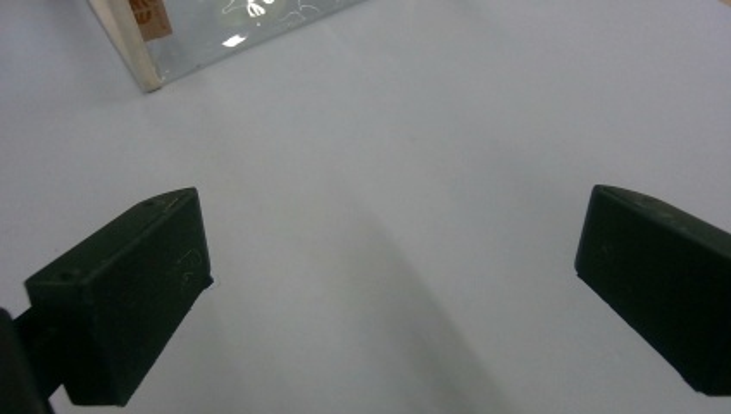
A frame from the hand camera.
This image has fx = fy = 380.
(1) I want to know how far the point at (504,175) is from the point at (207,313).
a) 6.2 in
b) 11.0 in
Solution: a) 6.2 in
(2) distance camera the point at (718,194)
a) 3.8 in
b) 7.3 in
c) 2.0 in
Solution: b) 7.3 in
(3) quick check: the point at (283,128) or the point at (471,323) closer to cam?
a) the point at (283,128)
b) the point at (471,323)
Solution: b) the point at (471,323)
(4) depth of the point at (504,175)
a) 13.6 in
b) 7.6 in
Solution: b) 7.6 in
